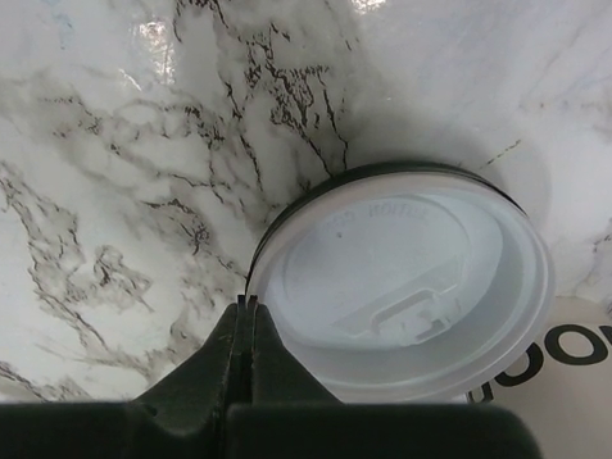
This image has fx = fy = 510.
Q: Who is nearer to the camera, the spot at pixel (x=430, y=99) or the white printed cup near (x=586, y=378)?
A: I'd say the spot at pixel (x=430, y=99).
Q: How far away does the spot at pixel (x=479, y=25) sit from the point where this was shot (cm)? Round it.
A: About 13 cm from the camera.
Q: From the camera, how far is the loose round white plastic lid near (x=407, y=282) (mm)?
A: Around 169 mm.
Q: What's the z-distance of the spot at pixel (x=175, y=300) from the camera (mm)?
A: Looks like 187 mm.
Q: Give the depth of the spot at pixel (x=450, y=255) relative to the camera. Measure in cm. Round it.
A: 16 cm or so.
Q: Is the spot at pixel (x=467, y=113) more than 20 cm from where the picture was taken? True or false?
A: False
